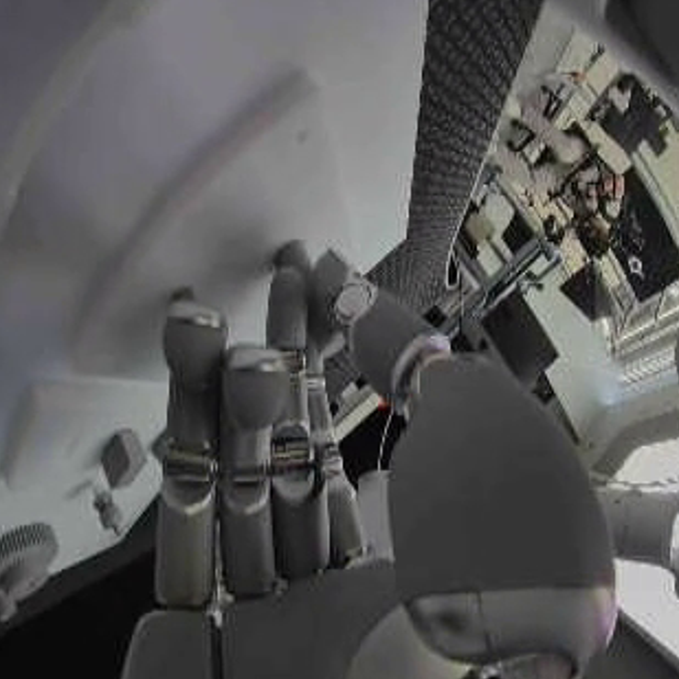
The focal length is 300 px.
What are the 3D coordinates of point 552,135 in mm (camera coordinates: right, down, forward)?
(1466, -1245, 1599)

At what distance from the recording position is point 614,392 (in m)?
2.703

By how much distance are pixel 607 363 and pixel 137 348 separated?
4.366 metres

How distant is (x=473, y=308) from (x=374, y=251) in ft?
3.267

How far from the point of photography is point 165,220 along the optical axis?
81 mm

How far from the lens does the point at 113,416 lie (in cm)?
11.8

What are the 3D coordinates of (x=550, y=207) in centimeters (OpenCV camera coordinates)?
(187.5, -103.9, 217.3)

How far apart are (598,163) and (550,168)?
0.404 meters

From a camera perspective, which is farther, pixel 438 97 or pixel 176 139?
pixel 438 97

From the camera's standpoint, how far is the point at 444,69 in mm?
113

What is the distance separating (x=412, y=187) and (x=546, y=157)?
8.239ft

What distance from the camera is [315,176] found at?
11.5 cm

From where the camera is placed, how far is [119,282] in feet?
0.261

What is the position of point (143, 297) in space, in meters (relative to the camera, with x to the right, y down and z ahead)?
(-0.069, -0.014, 0.092)

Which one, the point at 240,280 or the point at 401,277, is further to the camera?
the point at 401,277

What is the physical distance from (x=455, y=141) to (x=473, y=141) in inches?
1.05

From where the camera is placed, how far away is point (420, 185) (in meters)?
0.191

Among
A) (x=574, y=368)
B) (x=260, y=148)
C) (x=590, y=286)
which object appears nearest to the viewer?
(x=260, y=148)

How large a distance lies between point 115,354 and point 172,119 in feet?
0.235

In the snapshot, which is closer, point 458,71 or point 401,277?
point 458,71

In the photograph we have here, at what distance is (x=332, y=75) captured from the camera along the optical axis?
0.084 m

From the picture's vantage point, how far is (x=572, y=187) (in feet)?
6.032

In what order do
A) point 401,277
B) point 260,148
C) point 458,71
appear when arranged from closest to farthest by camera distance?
point 260,148 → point 458,71 → point 401,277
